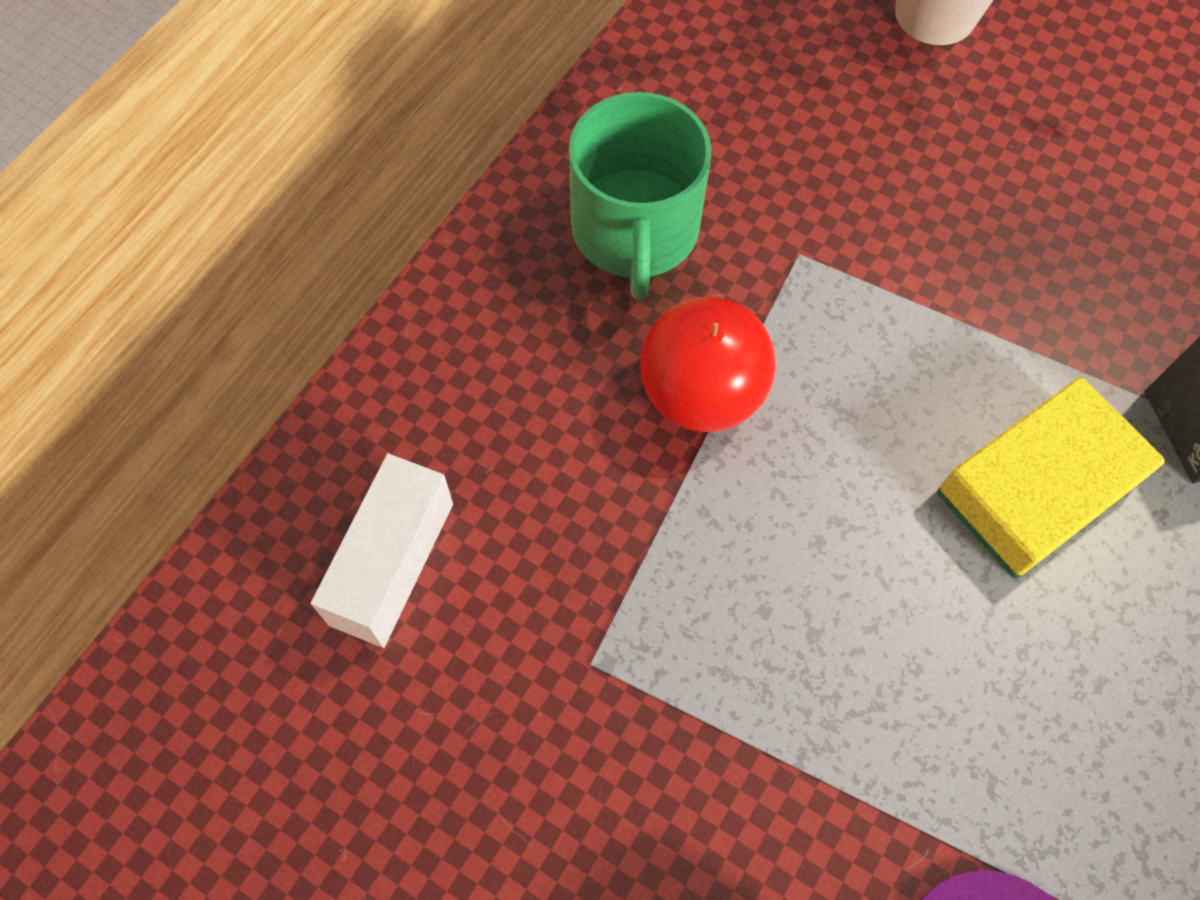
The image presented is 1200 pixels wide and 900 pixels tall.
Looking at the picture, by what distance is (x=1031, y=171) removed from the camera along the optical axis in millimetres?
758

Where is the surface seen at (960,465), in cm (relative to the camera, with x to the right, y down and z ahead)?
(20.2, 0.9, 63.3)

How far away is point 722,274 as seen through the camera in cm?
72.3

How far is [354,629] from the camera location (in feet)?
1.99

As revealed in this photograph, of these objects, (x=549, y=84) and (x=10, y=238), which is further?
(x=549, y=84)

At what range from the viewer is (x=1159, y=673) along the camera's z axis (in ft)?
2.04

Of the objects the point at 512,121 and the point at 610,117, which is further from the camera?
the point at 512,121

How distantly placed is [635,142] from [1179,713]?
46.2 cm

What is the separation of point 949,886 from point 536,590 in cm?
26.4

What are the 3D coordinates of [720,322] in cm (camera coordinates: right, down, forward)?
(6.7, -7.1, 62.5)

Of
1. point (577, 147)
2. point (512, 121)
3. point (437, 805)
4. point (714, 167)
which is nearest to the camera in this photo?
point (437, 805)

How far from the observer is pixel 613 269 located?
717 millimetres

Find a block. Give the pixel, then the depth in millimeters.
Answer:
[384, 551], 599 millimeters

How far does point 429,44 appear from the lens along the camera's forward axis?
2.954 ft

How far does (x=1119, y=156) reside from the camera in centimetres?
76.4

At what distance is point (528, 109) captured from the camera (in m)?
1.13

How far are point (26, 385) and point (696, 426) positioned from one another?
41.2cm

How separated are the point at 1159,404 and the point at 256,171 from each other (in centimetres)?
60.9

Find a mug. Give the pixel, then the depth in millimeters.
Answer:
(638, 168), 748 millimeters
